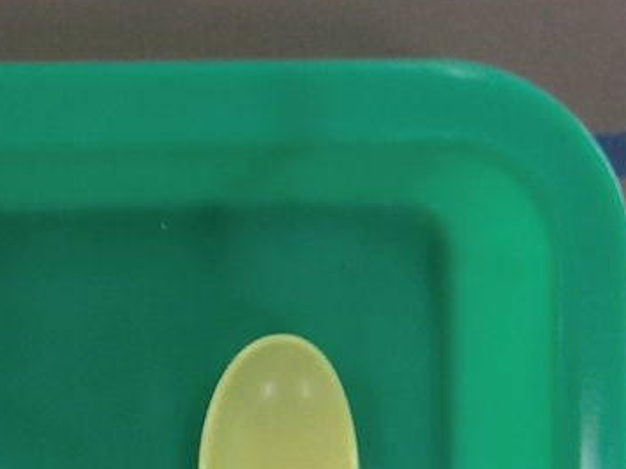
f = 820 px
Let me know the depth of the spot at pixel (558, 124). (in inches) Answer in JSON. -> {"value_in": 6.2}
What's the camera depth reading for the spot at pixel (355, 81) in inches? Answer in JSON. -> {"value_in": 5.9}
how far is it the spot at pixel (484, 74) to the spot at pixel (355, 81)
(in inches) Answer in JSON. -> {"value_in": 0.9}
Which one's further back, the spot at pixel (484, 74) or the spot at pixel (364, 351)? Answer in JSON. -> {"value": "spot at pixel (364, 351)"}
